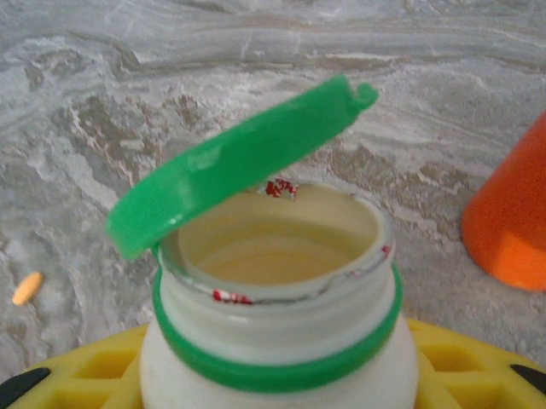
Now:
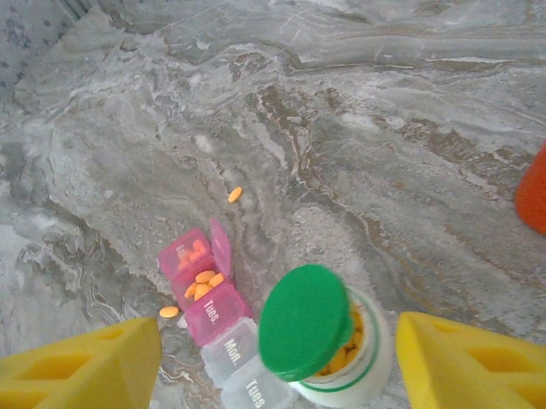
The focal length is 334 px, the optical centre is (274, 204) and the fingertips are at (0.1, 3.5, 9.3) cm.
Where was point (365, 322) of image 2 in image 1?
out of view
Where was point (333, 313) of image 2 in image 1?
out of view
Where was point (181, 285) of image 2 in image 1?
out of view
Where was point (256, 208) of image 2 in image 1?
[70, 308]
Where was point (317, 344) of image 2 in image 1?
out of view
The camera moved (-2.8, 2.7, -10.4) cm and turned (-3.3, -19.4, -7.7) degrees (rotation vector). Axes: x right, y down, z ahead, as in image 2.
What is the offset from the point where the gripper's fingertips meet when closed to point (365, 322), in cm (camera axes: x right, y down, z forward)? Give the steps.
In image 1: out of view, so can't triangulate
Depth by eye ~ 12.1 cm
Right of the camera = (x - centre x) * depth / focal length = (365 - 274) * 12.1 / 334 = 3.3 cm
Down from the camera = (y - centre y) * depth / focal length = (322 - 204) * 12.1 / 334 = 4.3 cm
Offset = (right, down, depth) - fingertips = (3.3, 4.3, 12.1) - (0.1, 3.5, 9.3) = (3.2, 0.8, 2.8) cm
Would closing now pinch that exact spot? no
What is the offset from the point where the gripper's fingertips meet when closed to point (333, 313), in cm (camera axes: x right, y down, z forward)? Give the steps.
In image 1: out of view, so can't triangulate
Depth by eye ~ 10.7 cm
Right of the camera = (x - centre x) * depth / focal length = (333 - 274) * 10.7 / 334 = 1.9 cm
Down from the camera = (y - centre y) * depth / focal length = (313 - 204) * 10.7 / 334 = 3.5 cm
Offset = (right, down, depth) - fingertips = (1.9, 3.5, 10.7) - (0.1, 3.5, 9.3) = (1.8, 0.0, 1.4) cm
Would closing now pinch that exact spot? maybe
